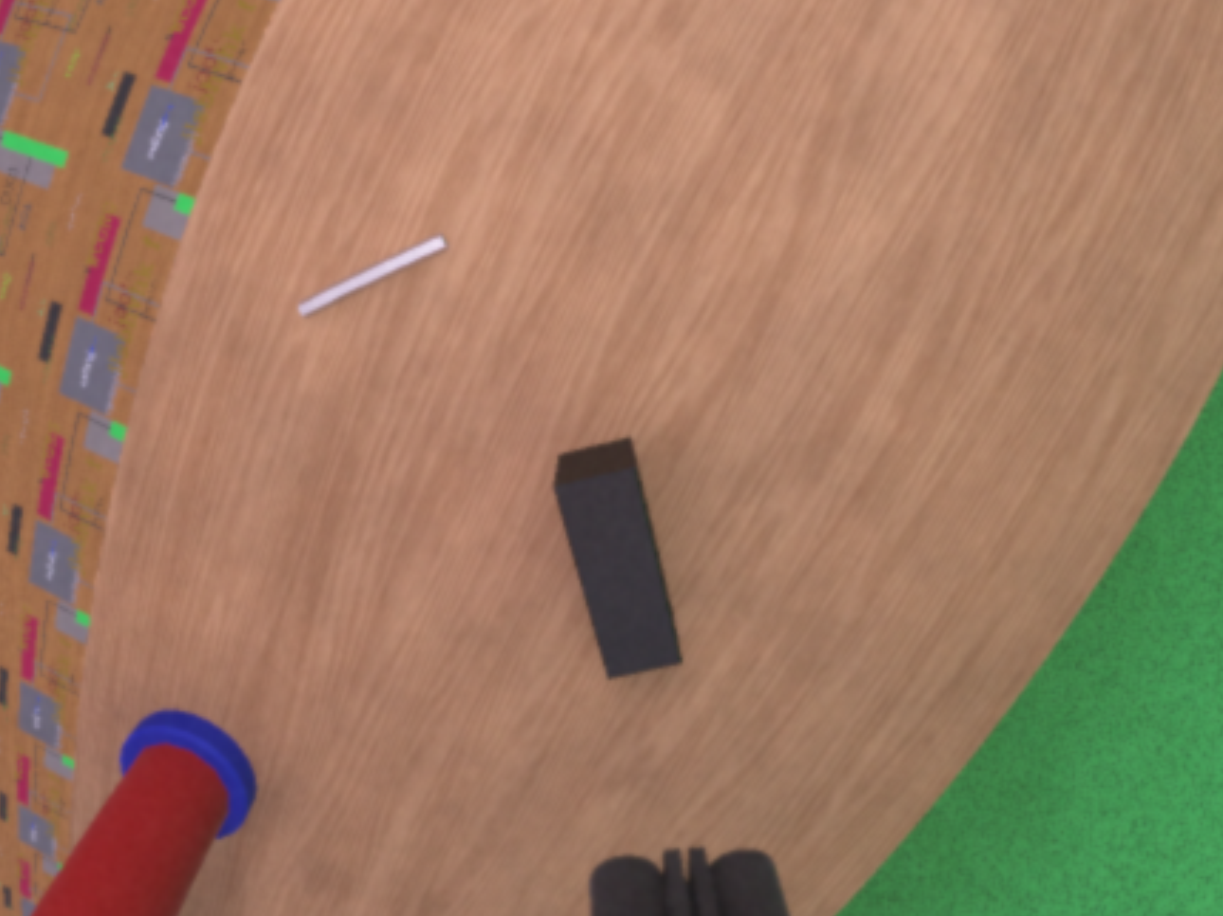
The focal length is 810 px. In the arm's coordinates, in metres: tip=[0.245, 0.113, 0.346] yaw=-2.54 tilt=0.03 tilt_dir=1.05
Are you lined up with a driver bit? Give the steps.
Driver bit: at (374, 274)
Spot straight below the gripper: (616, 372)
Error right in the image ≈ -0.108 m
Error up in the image ≈ 0.050 m
Image right, in the arm's axes = (cos(yaw), sin(yaw)) = (cos(-2.54), sin(-2.54)) = (-0.824, -0.566)
Image up, in the arm's axes = (-sin(yaw), cos(yaw)) = (0.566, -0.824)
Move = error right * image right + error up * image up = -0.108 * (-0.824, -0.566) + 0.050 * (0.566, -0.824) = (0.117, 0.020) m
Goal = tip + move = (0.245, 0.113) + (0.117, 0.020) = (0.362, 0.133) m
Length of the move = sqrt(0.117^2 + 0.020^2) = 0.119 m
Lined up (within 0.02 m)? 0.119 >= 0.02, so no
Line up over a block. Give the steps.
Block: at (618, 558)
Spot straight below the gripper: (616, 372)
Error right in the image ≈ -0.001 m
Error up in the image ≈ -0.070 m
Image right, in the arm's axes = (cos(yaw), sin(yaw)) = (cos(-2.54), sin(-2.54)) = (-0.824, -0.566)
Image up, in the arm's axes = (-sin(yaw), cos(yaw)) = (0.566, -0.824)
Move = error right * image right + error up * image up = -0.001 * (-0.824, -0.566) + (-0.070) * (0.566, -0.824) = (-0.039, 0.058) m
Goal = tip + move = (0.245, 0.113) + (-0.039, 0.058) = (0.206, 0.171) m
Length of the move = sqrt((-0.039)^2 + 0.058^2) = 0.070 m
Lined up already (within 0.02 m)? 0.070 >= 0.02, so no
